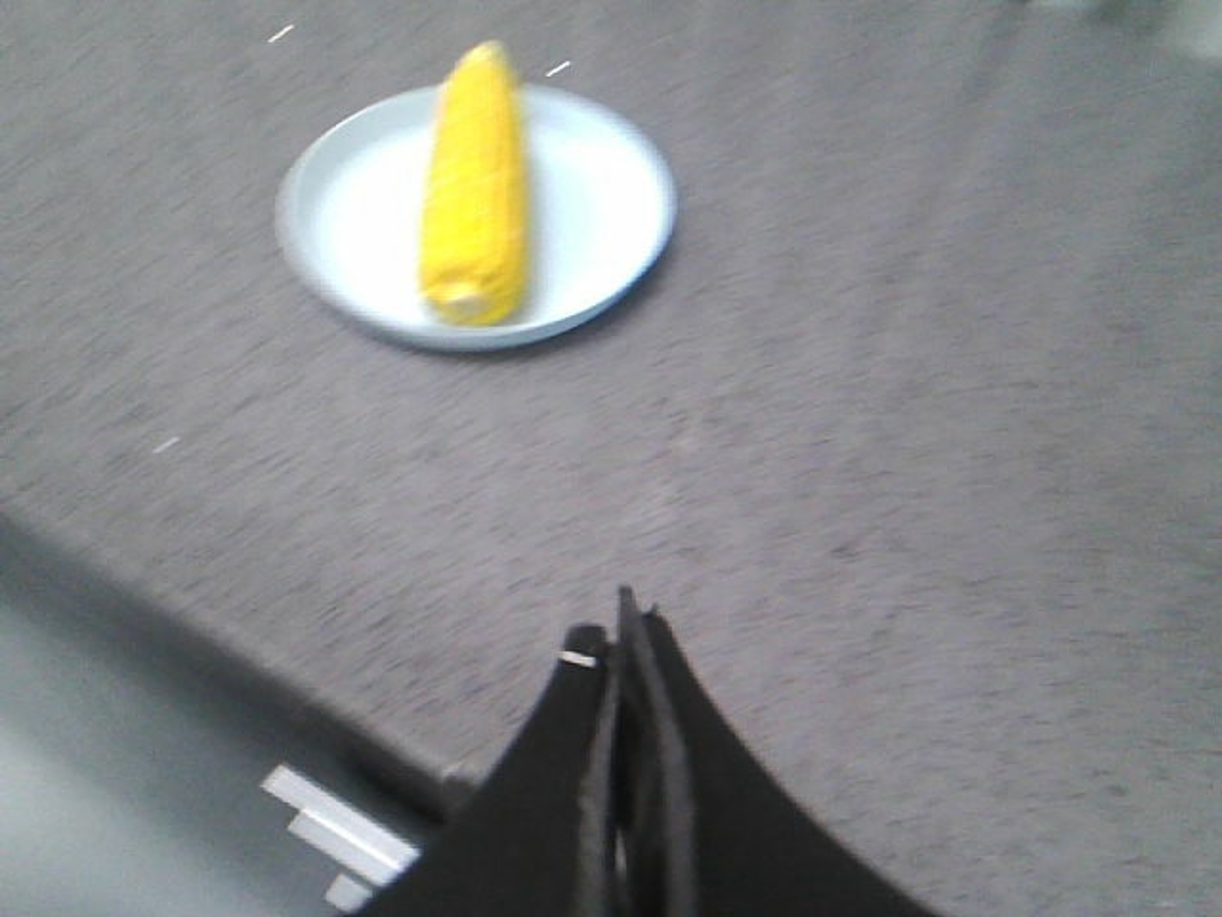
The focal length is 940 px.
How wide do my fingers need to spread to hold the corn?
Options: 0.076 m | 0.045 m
0.045 m
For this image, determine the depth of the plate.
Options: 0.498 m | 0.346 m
0.498 m
